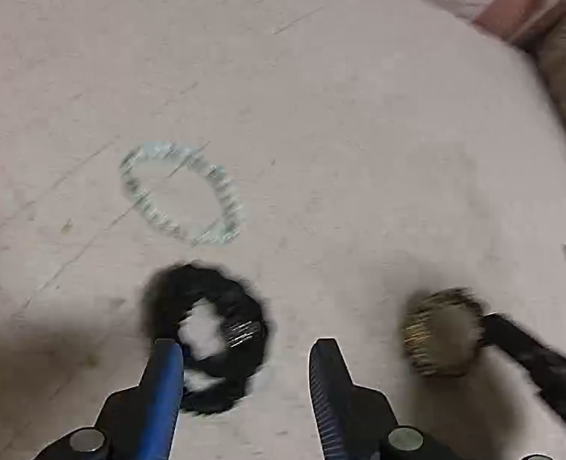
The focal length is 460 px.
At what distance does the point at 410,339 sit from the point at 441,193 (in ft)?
0.43

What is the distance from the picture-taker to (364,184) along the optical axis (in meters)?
0.30

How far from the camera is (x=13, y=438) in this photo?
0.14 meters

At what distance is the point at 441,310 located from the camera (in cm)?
27.6

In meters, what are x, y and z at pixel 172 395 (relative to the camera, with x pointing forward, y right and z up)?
(0.096, -0.024, -0.037)

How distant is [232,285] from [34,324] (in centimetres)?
9.3

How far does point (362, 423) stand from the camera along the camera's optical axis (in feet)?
0.28

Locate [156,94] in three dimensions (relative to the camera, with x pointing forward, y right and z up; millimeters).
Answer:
(247, -72, 78)

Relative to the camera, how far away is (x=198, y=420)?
18.2 cm

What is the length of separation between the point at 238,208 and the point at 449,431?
0.601 ft

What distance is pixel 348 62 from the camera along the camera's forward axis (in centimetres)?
35.9

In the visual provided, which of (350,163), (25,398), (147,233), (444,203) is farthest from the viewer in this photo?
(444,203)

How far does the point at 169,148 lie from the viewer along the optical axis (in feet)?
0.78

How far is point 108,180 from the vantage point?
0.21 m

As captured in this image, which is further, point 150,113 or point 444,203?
point 444,203

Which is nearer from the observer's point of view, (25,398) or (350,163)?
(25,398)

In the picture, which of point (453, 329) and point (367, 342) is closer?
point (367, 342)

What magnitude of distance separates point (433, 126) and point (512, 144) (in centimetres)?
14.3

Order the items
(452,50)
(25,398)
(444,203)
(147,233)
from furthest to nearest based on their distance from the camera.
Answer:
(452,50)
(444,203)
(147,233)
(25,398)

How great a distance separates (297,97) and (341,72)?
2.52 inches

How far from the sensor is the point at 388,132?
0.34 metres

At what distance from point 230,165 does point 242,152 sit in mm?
13

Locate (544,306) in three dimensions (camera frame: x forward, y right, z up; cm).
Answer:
(35.5, 23.4, -6.6)
